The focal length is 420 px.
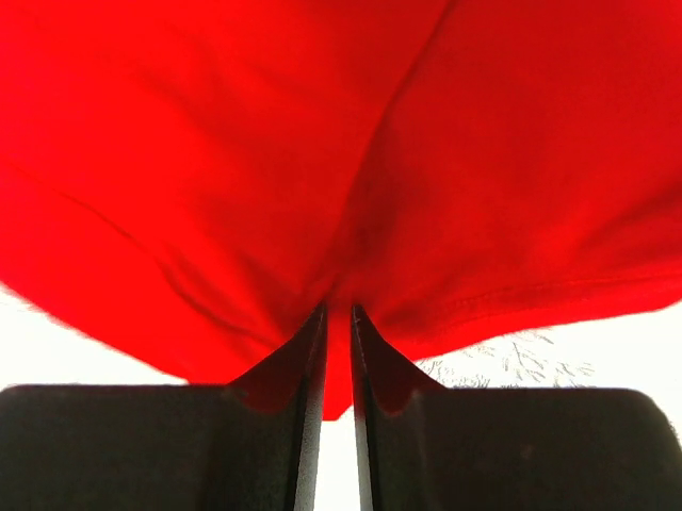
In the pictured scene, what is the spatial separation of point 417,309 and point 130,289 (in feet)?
0.350

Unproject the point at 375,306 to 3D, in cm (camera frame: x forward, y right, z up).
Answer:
(14.3, 1.2, -1.6)

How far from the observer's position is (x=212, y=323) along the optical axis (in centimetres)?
16.2

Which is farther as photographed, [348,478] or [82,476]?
[348,478]

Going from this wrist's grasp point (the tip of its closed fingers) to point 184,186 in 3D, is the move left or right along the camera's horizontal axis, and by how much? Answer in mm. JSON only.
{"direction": "left", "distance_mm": 46}

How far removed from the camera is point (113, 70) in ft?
0.348

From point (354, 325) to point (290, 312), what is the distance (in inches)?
1.19

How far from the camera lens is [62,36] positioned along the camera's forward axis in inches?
3.95

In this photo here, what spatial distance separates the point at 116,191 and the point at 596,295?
15.1 cm

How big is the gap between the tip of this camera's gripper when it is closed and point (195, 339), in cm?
6.3

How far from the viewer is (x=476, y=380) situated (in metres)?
0.173

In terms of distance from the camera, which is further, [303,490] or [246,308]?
[246,308]

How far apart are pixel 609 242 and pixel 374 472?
3.76 inches

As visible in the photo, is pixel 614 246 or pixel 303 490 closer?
pixel 303 490

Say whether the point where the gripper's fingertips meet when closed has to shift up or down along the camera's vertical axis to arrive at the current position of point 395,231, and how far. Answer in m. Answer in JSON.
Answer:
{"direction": "up", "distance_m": 0.028}

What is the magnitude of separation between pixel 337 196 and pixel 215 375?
0.105m

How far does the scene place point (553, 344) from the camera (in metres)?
0.150

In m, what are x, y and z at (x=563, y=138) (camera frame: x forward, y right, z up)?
(0.101, 0.054, 0.029)

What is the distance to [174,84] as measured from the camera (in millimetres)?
107

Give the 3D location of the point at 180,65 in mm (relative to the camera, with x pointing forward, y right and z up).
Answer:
(103, -40, 48)

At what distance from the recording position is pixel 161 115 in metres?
0.113

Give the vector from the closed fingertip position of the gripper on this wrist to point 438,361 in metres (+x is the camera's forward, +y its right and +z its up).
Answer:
(0.017, 0.040, -0.021)

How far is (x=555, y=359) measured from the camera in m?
0.156

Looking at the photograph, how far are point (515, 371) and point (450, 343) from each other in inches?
1.53

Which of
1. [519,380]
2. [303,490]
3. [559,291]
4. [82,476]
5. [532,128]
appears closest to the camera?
[82,476]

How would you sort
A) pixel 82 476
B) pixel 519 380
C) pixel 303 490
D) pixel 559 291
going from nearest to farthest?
pixel 82 476
pixel 303 490
pixel 559 291
pixel 519 380

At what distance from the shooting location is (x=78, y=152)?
123 millimetres
